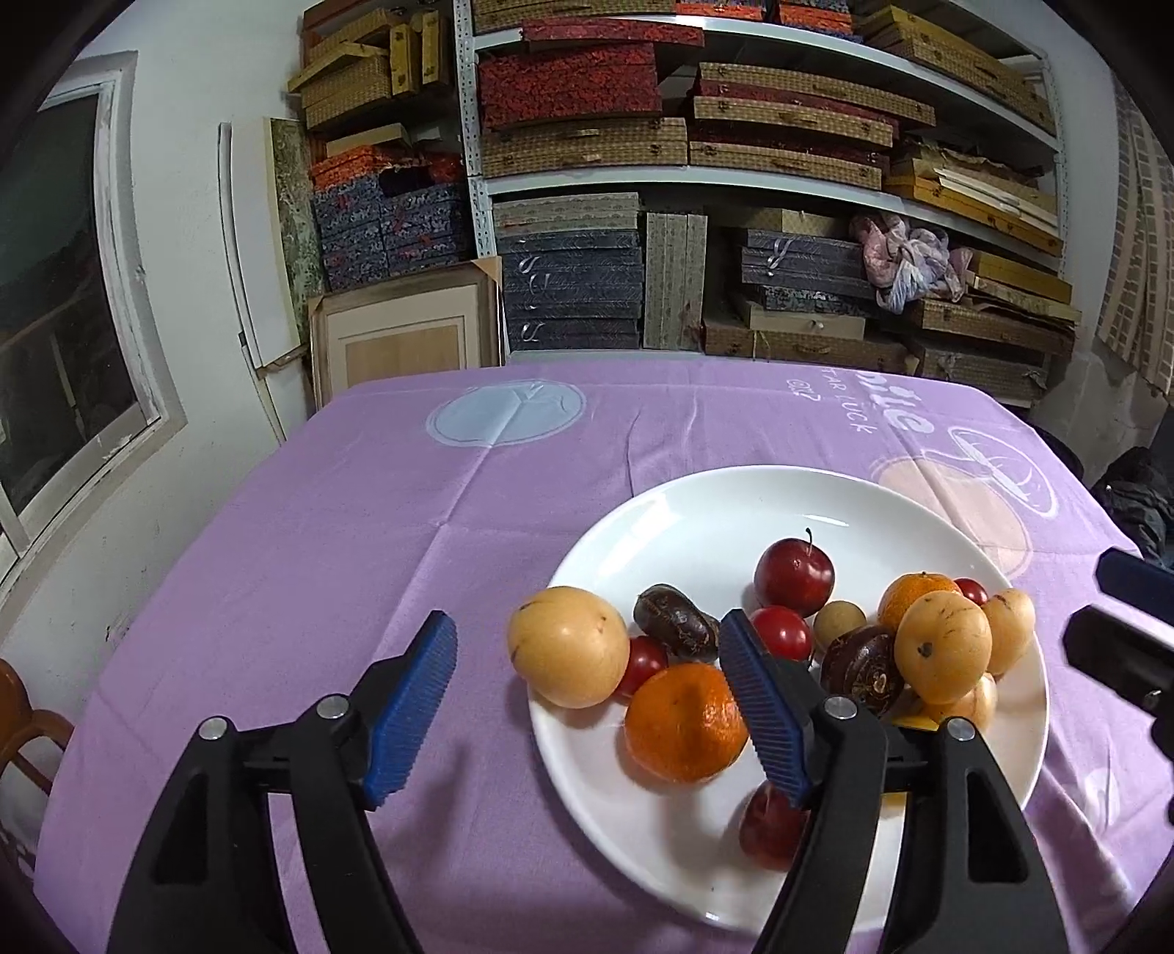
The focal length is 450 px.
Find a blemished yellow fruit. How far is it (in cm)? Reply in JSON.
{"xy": [564, 637], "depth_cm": 14.8}
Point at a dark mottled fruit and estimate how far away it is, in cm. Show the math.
Pixel: (666, 614)
Edges: (664, 645), (693, 604)
Span in the image = √((693 − 664)² + (645 − 604)²) = 50 px
Physical span ≈ 2.0 cm
Depth = focal length × physical span / span in the image = 450 × 2.0 / 50 = 18.0 cm
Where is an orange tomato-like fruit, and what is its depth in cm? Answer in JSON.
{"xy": [682, 723], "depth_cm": 13.6}
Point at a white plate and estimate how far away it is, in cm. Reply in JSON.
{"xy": [698, 531], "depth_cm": 25.5}
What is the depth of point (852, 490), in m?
0.252
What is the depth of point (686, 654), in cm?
17.2
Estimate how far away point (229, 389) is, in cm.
95.7
